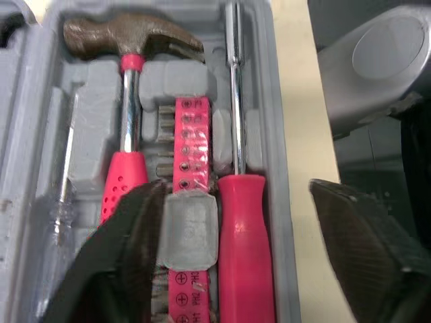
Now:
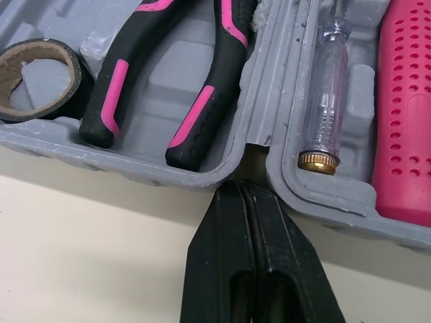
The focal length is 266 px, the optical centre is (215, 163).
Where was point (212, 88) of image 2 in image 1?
out of view
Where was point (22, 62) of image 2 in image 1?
out of view
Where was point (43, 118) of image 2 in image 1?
out of view
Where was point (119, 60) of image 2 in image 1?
out of view
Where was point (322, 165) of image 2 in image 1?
out of view
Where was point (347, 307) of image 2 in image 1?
out of view
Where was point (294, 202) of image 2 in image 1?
out of view
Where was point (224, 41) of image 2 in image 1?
out of view
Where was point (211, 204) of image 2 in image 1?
out of view
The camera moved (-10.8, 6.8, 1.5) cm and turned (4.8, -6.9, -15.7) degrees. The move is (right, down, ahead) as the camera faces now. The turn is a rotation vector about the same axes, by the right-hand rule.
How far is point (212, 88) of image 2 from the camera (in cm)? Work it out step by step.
Same point in image 1: out of view, so can't triangulate
Estimated depth ≈ 9.4 cm
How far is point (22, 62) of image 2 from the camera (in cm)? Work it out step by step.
Same point in image 1: out of view, so can't triangulate
Estimated depth ≈ 10.9 cm
